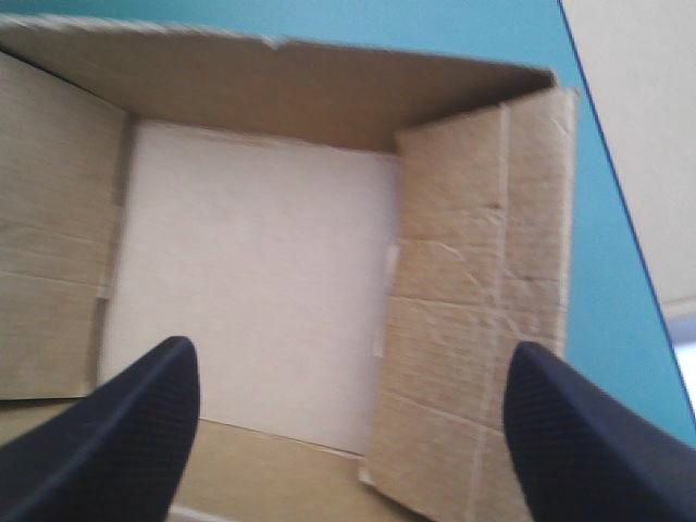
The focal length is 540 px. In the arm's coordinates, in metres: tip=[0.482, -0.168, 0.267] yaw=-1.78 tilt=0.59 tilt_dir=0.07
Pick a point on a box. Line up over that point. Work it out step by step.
Box: pixel (344, 216)
Spot straight below the gripper: (408, 357)
Gap right in the picture ≈ -0.038 m
Gap up in the picture ≈ 0.084 m
Picture right, in the arm's axes = (cos(yaw), sin(yaw)) = (cos(-1.78), sin(-1.78)) = (-0.208, -0.978)
Picture up, in the arm's axes = (-sin(yaw), cos(yaw)) = (0.978, -0.208)
Move = gap right * picture right + gap up * picture up = -0.038 * (-0.208, -0.978) + 0.084 * (0.978, -0.208) = (0.090, 0.020) m
Goal = tip + move = (0.482, -0.168) + (0.090, 0.020) = (0.572, -0.148) m
Distance to move = sqrt(0.090^2 + 0.020^2) = 0.092 m
Lined up already (within 0.02 m)? 0.092 >= 0.02, so no
